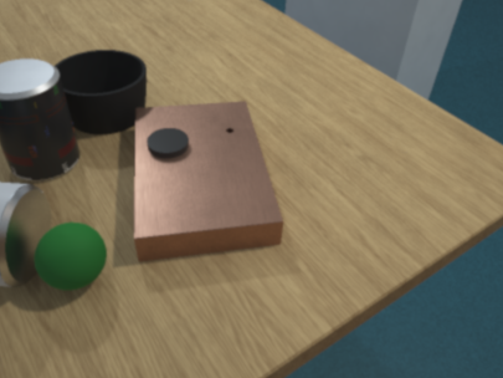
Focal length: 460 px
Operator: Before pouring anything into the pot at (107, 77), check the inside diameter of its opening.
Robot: 104 mm
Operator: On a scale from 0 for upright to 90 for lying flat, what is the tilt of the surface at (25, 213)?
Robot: 0 degrees
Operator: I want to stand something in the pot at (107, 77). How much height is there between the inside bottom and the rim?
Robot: 59 mm
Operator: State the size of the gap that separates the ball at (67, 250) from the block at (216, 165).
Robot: 24 mm
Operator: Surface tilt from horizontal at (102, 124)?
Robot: 80 degrees
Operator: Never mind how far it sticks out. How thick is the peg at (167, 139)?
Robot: 44 mm
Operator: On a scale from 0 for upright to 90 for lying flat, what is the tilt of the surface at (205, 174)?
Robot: 90 degrees
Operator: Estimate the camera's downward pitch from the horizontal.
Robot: 43 degrees
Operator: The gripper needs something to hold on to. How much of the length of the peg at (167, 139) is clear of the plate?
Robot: 8 mm
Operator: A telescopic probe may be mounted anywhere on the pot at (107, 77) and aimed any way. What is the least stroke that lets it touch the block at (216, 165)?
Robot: 5 mm
